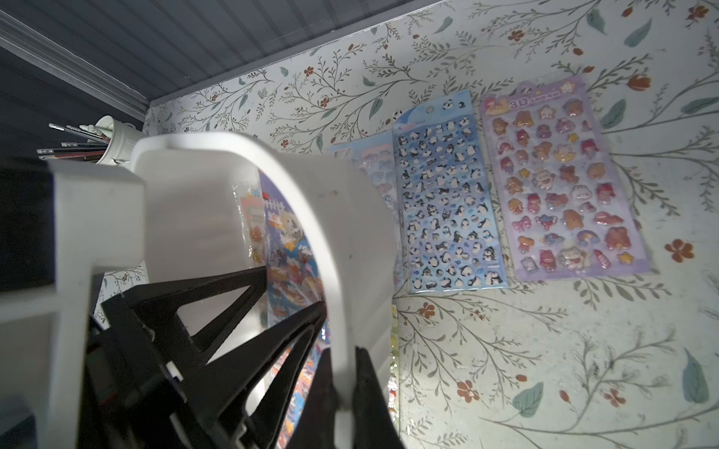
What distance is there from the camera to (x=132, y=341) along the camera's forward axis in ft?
0.359

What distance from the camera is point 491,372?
24.0cm

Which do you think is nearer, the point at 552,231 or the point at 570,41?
the point at 552,231

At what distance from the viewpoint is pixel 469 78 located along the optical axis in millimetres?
312

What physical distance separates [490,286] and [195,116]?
2.038 ft

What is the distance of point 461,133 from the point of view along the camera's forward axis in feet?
0.986

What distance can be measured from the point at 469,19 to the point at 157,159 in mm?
393

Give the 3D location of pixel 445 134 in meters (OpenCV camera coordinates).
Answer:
(0.119, -0.098, 0.309)

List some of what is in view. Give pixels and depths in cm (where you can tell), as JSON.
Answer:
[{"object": "purple sheet", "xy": [561, 182], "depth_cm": 25.0}, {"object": "blue penguin sheet", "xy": [448, 202], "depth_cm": 29.1}, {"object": "storage box", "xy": [342, 217]}]

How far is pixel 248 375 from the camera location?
100mm

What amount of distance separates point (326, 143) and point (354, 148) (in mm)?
51

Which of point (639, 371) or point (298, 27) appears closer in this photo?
point (639, 371)

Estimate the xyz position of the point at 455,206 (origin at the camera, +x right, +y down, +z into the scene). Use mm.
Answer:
(122, -15, 287)

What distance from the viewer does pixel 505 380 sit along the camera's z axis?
234mm

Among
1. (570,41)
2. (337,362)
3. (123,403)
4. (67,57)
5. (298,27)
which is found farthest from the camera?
(67,57)

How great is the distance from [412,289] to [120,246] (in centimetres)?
26.0

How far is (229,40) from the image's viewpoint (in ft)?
1.591

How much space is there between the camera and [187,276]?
0.537ft
